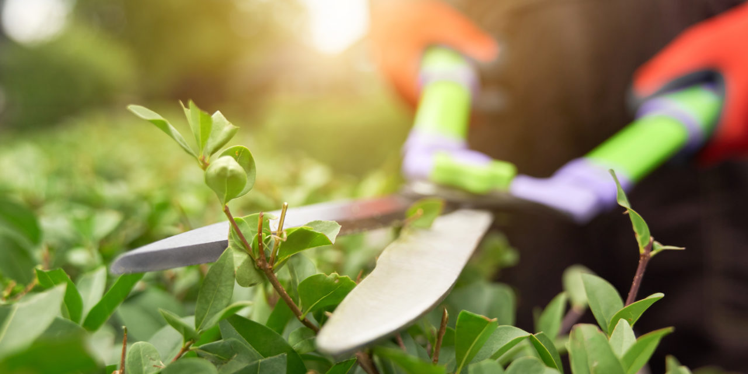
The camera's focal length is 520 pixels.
- range to the metal blade located at (218, 232) (centimetres): 30.0
- depth reading for point (256, 246) (centimetres): 27.7
- 3D dist the metal blade located at (218, 232) to the brown branch located at (640, 272) (centimetres): 24.4
- Distance (the green leaf located at (215, 291), the shear blade located at (405, 281)) (centimetres): 10.4
